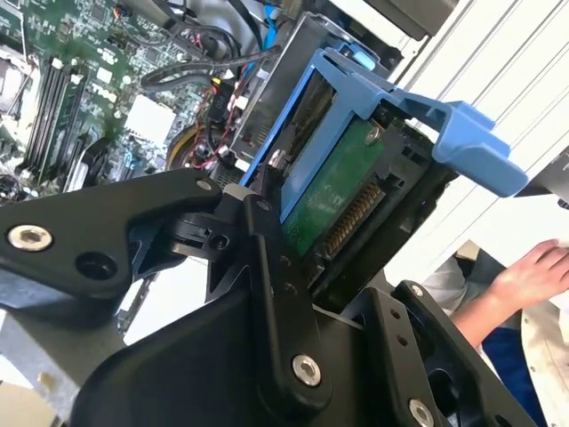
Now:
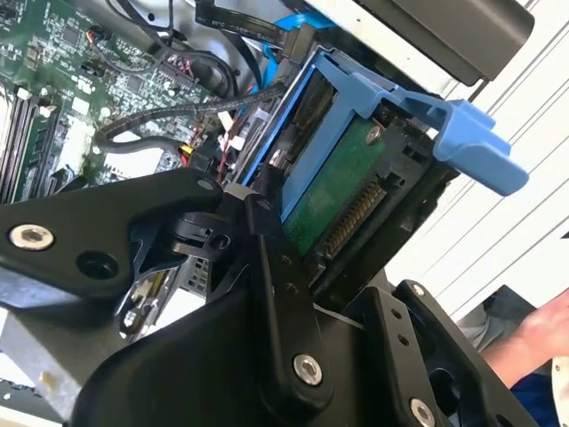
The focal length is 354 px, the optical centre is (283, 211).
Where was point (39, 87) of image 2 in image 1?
[69, 58]
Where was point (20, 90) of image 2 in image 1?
[55, 60]
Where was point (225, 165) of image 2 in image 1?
[231, 121]
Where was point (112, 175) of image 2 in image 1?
[130, 137]
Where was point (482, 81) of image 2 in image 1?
[427, 37]
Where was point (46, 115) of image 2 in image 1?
[76, 82]
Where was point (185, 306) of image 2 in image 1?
hidden
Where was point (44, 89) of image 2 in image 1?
[74, 60]
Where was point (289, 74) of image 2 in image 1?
[286, 39]
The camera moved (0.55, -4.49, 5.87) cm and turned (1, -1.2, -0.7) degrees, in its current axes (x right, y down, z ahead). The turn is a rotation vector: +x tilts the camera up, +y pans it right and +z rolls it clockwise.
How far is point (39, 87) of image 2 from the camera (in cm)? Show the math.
In image 1: (69, 58)
Lens distortion: small
Corrected for the turn = (69, 58) rotated by (-1, 1.2, 0.7) degrees = (82, 65)
Shift in x = 82 - 39 = 43 px
Pixels from centre = 82 - 283 = -201 px
Depth = (focal length · move right - pixels from centre · move ahead) / shift = (354 · 0.55 - (-201) · 5.87) / 43 = (194.7 - (-1179.87)) / 43 = 1374.57 / 43 = 32.0 cm
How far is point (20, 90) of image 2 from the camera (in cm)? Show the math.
In image 1: (55, 60)
Lens distortion: small
Corrected for the turn = (55, 60) rotated by (-1, 1.2, 0.7) degrees = (69, 66)
Shift in x = 69 - 20 = 49 px
Pixels from centre = 69 - 283 = -214 px
Depth = (focal length · move right - pixels from centre · move ahead) / shift = (354 · 0.55 - (-214) · 5.87) / 49 = (194.7 - (-1256.18)) / 49 = 1450.88 / 49 = 29.6 cm
